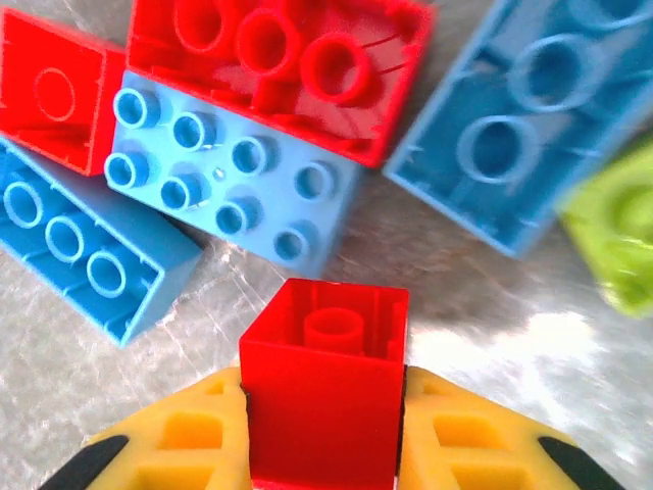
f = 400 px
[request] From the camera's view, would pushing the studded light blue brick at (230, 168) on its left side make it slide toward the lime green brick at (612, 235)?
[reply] yes
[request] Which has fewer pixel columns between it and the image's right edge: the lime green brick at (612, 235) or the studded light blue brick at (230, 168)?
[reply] the lime green brick
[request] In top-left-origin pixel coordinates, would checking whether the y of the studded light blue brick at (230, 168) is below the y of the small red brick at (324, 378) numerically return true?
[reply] yes
